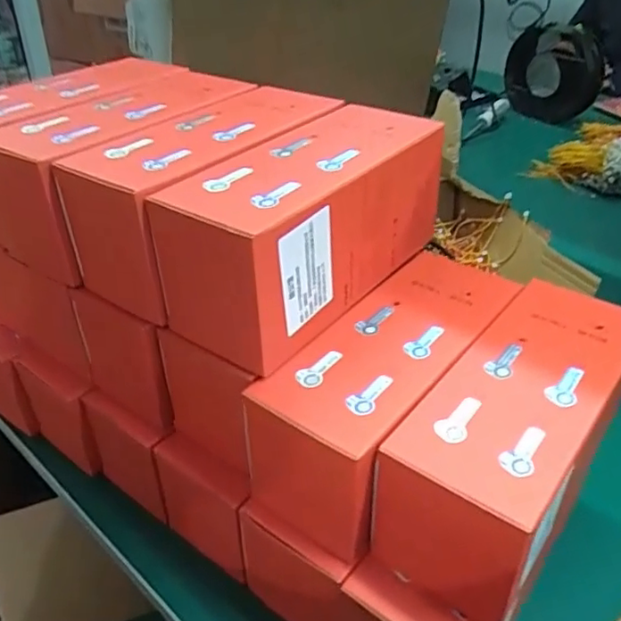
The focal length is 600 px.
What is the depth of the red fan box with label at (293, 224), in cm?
36.1
